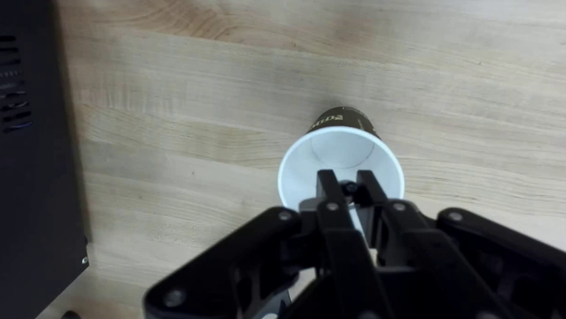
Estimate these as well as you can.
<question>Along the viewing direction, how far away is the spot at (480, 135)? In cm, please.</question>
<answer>~31.3 cm</answer>
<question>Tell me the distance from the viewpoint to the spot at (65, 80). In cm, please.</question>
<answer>~36.8 cm</answer>
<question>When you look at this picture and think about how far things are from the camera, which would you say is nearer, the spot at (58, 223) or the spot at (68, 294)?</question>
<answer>The spot at (58, 223)</answer>
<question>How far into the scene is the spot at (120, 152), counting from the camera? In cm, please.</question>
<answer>~39.2 cm</answer>
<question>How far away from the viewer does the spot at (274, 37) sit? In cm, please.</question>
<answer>~31.1 cm</answer>
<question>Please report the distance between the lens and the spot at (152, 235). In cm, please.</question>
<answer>~43.4 cm</answer>
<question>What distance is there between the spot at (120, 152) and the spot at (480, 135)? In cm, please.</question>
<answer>~37.8 cm</answer>
